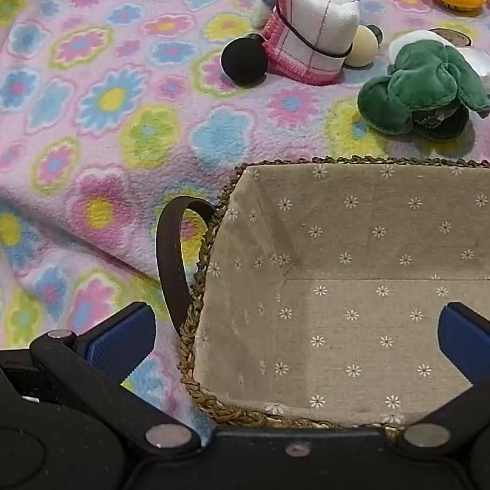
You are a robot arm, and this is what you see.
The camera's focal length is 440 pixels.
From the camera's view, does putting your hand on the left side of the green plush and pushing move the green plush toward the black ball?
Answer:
No
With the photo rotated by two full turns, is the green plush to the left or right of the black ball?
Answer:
Right
